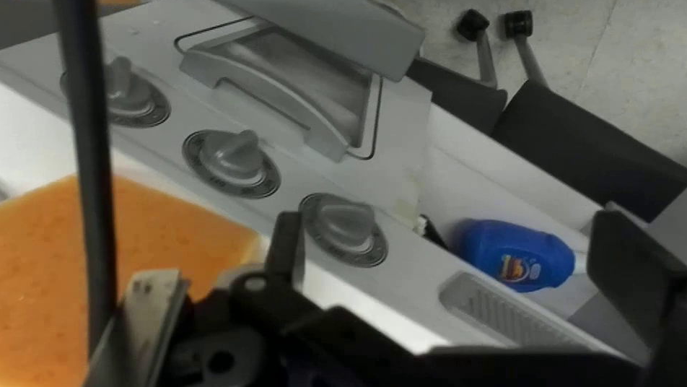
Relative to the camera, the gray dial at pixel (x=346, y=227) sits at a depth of 12in.
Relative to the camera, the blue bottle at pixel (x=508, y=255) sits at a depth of 19in.
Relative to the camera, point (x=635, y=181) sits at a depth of 25in.
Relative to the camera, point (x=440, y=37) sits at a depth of 43in.
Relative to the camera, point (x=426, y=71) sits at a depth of 25in.
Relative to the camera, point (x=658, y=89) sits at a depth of 41in.
